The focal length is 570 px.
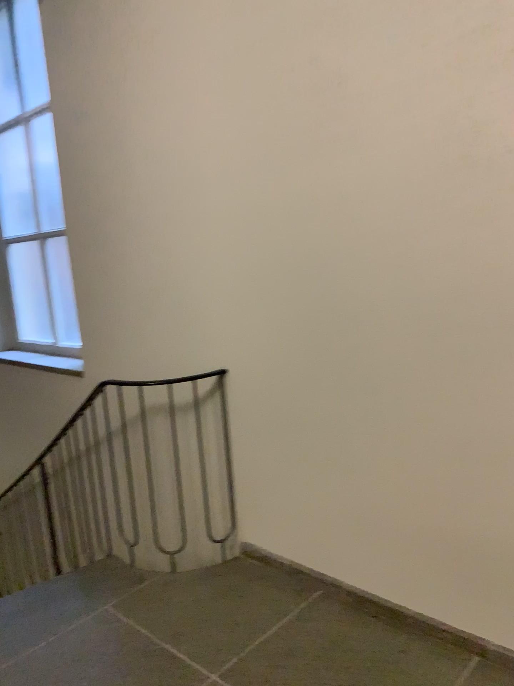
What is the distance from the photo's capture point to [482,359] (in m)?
1.81

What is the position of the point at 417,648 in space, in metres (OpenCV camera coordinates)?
(0.58, 1.11, 2.02)

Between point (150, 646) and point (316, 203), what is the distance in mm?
1785

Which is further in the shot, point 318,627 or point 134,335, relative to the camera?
point 134,335

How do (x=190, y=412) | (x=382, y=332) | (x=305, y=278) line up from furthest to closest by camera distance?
(x=190, y=412) → (x=305, y=278) → (x=382, y=332)

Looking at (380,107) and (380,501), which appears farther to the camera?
(380,501)

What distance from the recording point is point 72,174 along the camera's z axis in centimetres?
334

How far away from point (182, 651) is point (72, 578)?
79 cm

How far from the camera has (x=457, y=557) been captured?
6.51ft

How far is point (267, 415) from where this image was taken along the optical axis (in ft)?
8.31

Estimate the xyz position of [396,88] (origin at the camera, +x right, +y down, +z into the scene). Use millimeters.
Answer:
(459, -807, 1859)

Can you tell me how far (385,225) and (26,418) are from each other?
3373 millimetres

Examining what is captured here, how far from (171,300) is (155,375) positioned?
458 millimetres

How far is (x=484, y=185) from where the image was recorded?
5.61ft

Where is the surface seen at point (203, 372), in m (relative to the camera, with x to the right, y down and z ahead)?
(-0.26, 0.18, 2.77)

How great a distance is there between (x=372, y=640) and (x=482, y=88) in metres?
1.90

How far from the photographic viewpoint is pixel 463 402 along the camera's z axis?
1881 mm

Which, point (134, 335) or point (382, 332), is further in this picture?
point (134, 335)

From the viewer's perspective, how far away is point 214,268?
2.62 m

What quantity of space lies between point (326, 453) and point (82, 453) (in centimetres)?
191

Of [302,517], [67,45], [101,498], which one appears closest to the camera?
[302,517]

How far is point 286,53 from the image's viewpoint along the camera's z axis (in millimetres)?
2145

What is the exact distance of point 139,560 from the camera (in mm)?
3516
